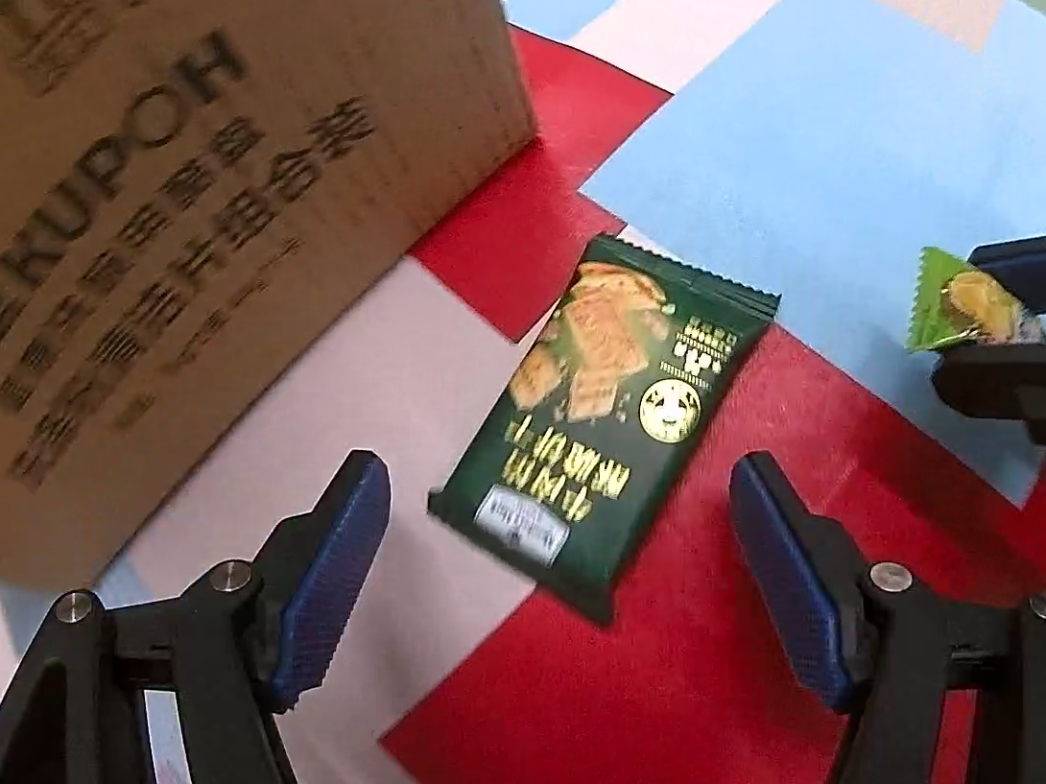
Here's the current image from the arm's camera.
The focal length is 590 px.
- Using column numbers that increase to the right, is the column of the small light green candy at <965, 314> the bigger number compared with the dark green snack packet at <606, 424>?
- Yes
- If the goal is to get the cardboard box at <135, 136> nearer the photo's vertical midline, should I tap its right or left side?
- Left
- To approach the small light green candy at <965, 314> from the side away from the dark green snack packet at <606, 424>, do I come in from the left or right, in the camera view?
- Right
